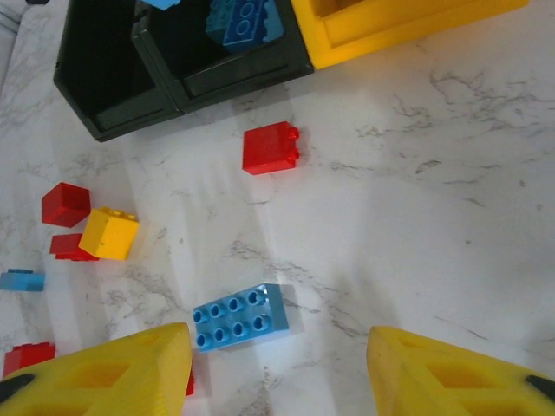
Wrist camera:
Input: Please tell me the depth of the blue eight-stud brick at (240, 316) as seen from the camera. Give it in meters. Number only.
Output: 0.225
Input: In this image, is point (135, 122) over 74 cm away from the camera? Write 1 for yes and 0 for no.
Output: 0
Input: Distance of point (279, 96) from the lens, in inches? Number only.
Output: 10.8
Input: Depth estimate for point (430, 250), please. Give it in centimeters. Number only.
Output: 19.4
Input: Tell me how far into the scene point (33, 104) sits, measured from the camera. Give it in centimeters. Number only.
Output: 51.8
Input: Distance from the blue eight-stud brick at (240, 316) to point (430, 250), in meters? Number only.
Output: 0.125
